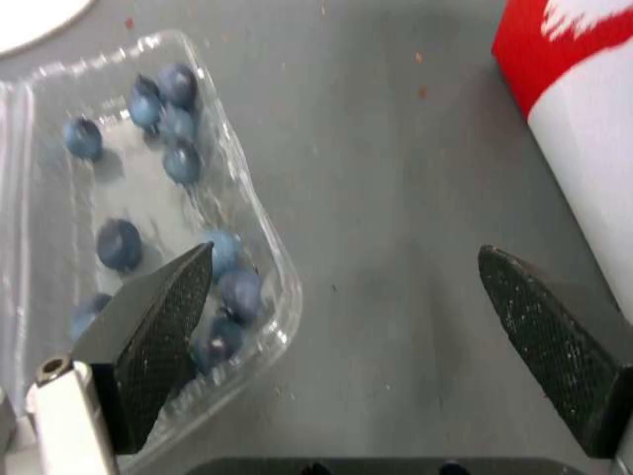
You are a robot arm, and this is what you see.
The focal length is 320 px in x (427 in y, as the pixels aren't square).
Prompt: Is it pixel (76, 361) or pixel (120, 203) that's closer to the camera?
Options: pixel (76, 361) | pixel (120, 203)
Response: pixel (76, 361)

Prompt: How far is pixel (581, 91) from where the picture was taken?
Options: 149 millimeters | 89 millimeters
Response: 149 millimeters

Prompt: Which sits in front relative to the camera, pixel (565, 338) or pixel (537, 397)?
Options: pixel (537, 397) | pixel (565, 338)
Response: pixel (565, 338)

